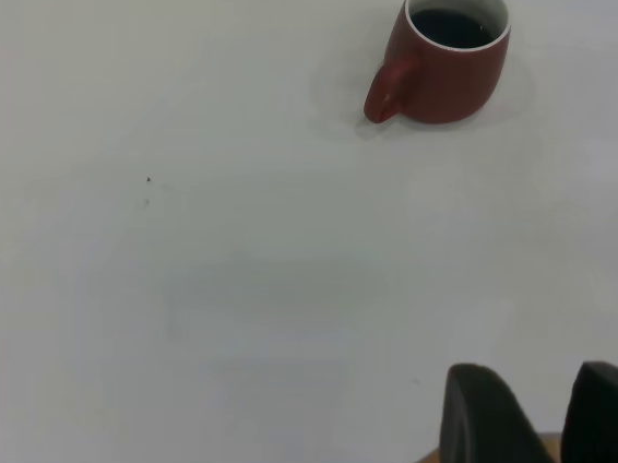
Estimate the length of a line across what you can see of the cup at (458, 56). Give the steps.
Real span ≈ 9.1 cm
Edge pixels: (384, 56), (504, 56)
Apparent span = 504 − 384 = 120 px
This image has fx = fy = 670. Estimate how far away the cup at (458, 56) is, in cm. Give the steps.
Depth = focal length × real span / apparent span = 670 × 9.1 / 120 = 50.8 cm
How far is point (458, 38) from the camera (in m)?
0.542
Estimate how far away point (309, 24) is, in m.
0.630
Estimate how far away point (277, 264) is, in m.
0.522
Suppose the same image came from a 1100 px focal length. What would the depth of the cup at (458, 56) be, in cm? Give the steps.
Depth = focal length × real span / apparent span = 1100 × 9.1 / 120 = 83.4 cm
